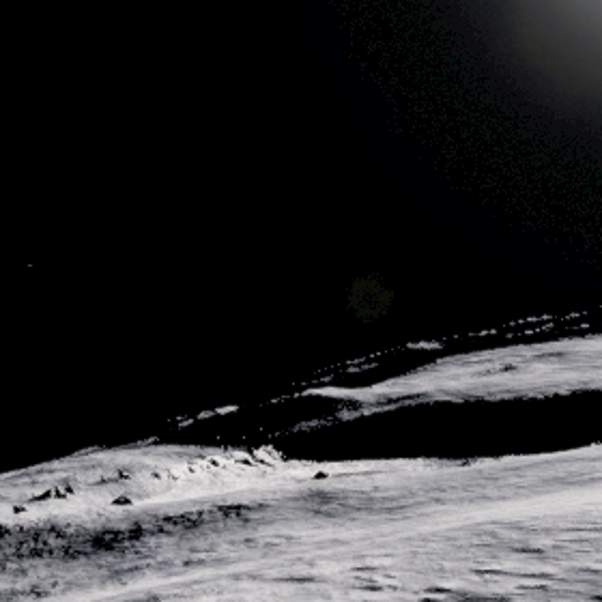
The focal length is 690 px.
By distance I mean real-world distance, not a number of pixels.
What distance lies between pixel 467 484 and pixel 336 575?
40.3 meters

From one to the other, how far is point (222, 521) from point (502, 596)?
165ft

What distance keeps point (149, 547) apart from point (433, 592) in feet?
154

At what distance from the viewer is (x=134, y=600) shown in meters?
22.2

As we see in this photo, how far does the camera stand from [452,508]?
4710 centimetres

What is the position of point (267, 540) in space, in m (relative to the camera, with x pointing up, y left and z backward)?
(-18.71, 2.55, -49.68)

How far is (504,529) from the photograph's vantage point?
2259 centimetres

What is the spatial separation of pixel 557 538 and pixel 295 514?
41.9 metres

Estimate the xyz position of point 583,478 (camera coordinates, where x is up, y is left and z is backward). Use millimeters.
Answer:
(-12898, -19561, -46908)

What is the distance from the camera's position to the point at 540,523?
74.2 ft

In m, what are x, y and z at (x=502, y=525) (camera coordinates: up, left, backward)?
(-8.51, -7.35, -24.38)

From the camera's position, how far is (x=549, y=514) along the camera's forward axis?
2557cm

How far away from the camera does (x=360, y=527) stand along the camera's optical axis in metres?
47.6

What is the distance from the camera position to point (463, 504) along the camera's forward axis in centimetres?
4806

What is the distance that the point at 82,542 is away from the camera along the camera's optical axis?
66.2 meters

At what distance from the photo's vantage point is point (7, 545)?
71400mm
